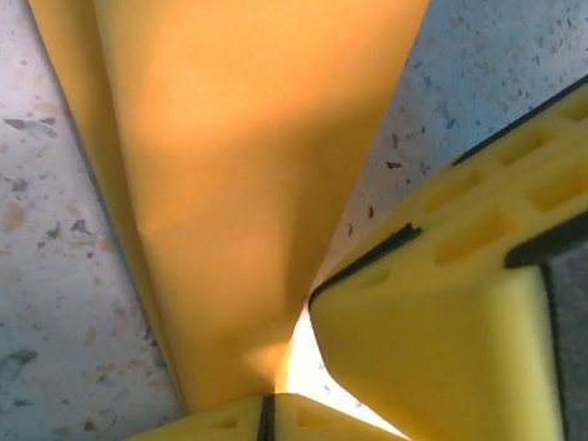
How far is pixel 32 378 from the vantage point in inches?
2.80

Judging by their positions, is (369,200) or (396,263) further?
(369,200)

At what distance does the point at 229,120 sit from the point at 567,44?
0.393ft

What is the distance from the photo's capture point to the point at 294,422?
3.01 inches

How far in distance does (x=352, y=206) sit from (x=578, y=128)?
4.3 centimetres

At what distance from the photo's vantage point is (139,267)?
7.7 centimetres

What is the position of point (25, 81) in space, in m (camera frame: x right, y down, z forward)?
(-0.040, -0.021, 0.071)

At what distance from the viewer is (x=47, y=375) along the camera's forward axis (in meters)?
0.072

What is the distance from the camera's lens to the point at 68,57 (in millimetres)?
70

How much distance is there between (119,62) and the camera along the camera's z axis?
0.065 metres

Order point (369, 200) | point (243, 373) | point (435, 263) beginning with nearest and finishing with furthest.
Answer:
1. point (435, 263)
2. point (243, 373)
3. point (369, 200)

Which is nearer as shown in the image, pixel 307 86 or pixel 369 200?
pixel 307 86

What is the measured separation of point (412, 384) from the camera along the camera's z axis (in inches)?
2.60

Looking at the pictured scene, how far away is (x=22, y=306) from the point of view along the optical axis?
0.231 feet

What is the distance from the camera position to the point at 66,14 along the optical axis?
6.8 centimetres

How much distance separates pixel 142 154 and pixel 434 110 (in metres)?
0.074

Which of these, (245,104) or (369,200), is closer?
(245,104)

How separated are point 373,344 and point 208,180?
0.033 m

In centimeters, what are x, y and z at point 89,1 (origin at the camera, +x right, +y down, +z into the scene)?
(-2.9, -3.1, 6.8)

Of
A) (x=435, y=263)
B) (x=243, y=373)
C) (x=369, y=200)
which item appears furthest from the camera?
(x=369, y=200)

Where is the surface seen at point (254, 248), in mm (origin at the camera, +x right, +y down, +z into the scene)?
(-6, 4, 77)

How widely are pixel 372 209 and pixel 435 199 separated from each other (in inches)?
0.91
